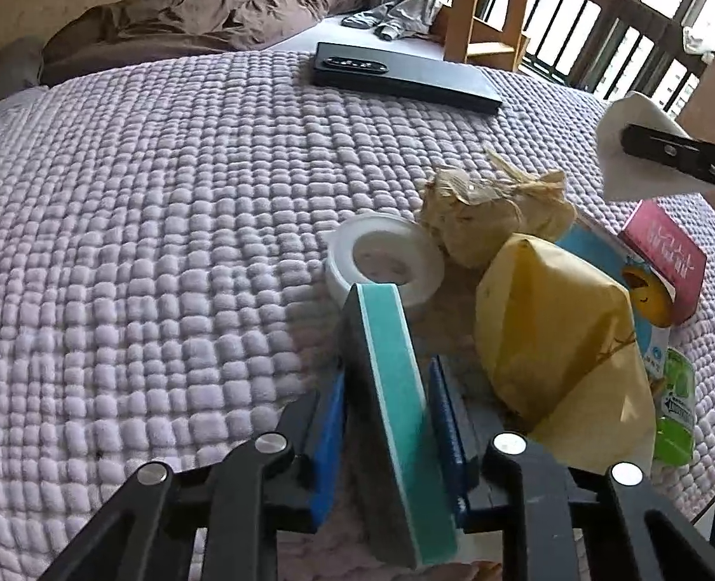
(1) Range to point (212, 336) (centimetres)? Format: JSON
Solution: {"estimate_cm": 14.0}
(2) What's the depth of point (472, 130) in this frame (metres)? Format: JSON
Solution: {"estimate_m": 0.254}
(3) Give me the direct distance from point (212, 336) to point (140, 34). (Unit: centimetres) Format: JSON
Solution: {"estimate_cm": 142.3}
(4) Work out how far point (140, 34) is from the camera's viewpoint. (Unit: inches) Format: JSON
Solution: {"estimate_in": 38.9}
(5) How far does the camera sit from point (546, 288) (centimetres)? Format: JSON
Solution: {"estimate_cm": 9.7}
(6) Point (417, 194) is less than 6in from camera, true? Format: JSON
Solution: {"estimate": false}
